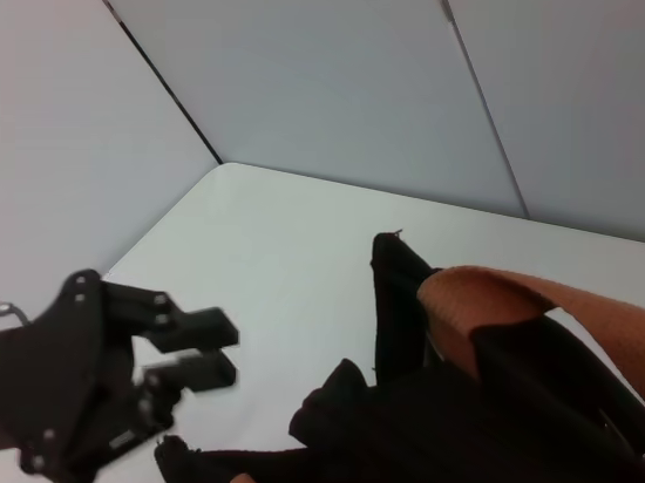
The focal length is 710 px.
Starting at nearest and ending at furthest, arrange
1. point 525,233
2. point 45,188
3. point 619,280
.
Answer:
point 619,280 < point 525,233 < point 45,188

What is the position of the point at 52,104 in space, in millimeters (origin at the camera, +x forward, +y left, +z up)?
(685, 259, 131)

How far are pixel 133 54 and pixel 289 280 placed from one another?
12.03 inches

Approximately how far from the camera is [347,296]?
54.9 cm

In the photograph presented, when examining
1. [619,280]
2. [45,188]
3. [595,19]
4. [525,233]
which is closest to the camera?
[595,19]

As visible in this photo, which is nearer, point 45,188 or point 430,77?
point 430,77

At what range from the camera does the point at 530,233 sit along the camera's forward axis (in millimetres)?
509

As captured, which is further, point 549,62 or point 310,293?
point 310,293

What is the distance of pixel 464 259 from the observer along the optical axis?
20.48 inches

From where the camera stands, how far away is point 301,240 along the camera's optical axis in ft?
2.06

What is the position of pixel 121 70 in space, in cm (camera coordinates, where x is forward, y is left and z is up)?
(72.0, 20.3, 17.2)

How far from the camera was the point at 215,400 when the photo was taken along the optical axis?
1.754 feet

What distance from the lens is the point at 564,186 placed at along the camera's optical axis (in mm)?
482

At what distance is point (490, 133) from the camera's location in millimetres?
486

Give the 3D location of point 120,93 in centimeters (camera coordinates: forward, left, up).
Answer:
(72.5, 20.5, 15.1)

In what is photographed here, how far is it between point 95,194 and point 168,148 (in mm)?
93

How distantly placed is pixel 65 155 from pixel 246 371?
1.029 feet

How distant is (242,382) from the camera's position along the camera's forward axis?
53.5 cm

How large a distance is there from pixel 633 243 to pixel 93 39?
0.52 meters

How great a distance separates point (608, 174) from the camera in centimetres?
44.8

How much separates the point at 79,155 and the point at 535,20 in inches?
19.06

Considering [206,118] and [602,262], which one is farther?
[206,118]

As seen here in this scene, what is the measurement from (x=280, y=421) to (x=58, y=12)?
44.0 cm
